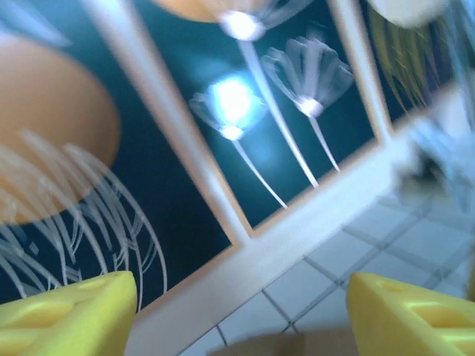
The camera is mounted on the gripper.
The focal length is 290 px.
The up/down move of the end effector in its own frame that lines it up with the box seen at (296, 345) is 317 mm down.
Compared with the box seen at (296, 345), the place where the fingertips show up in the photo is higher.
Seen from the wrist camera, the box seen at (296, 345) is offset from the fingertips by 82 mm to the right.
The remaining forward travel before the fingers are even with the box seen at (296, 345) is 194 mm.
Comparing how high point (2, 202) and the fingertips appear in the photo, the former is higher.
